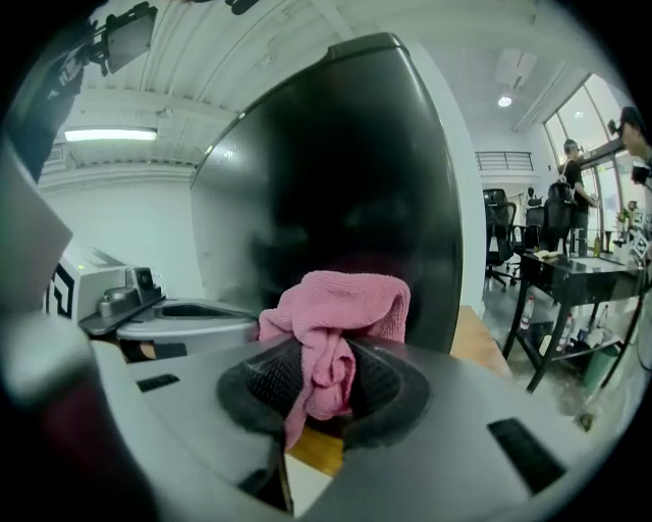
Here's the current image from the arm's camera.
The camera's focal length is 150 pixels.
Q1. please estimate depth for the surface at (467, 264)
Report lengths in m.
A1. 0.680m

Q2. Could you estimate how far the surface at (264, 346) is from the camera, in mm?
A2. 75mm

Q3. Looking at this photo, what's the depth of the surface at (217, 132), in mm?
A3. 1670mm

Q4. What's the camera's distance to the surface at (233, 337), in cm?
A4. 9.1cm

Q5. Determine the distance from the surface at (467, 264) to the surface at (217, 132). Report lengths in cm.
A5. 323.5cm

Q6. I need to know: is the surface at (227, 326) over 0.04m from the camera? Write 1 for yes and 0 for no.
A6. 1

